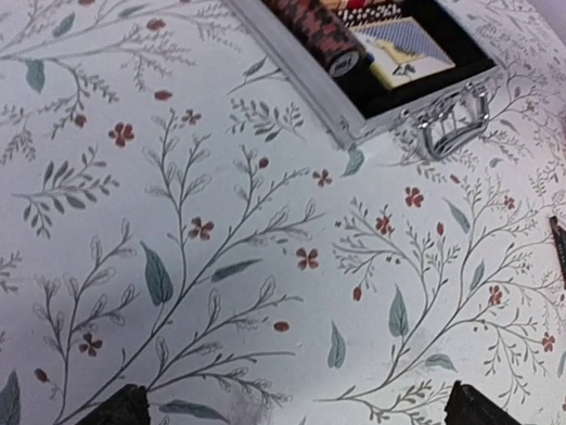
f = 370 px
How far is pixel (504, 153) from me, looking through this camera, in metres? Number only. 0.30
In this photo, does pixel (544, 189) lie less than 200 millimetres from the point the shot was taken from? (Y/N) N
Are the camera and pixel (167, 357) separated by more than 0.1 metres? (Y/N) Y
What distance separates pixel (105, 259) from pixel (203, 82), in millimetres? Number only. 134
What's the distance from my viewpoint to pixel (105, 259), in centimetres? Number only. 18
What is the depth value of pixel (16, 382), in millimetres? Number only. 143
